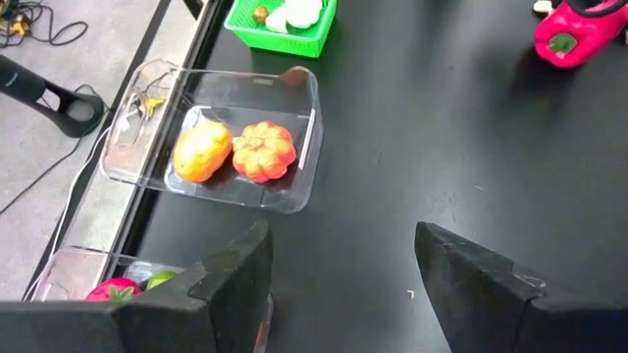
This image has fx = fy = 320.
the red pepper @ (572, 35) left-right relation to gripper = Right
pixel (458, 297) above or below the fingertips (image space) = Below
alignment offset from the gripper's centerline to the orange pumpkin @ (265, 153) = 0.075 m left, then 0.049 m down
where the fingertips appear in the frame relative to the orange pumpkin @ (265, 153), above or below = Below
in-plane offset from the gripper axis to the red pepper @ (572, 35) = 0.290 m right, then 0.088 m up
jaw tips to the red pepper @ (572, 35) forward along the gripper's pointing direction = 0.311 m
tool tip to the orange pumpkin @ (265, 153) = 0.301 m
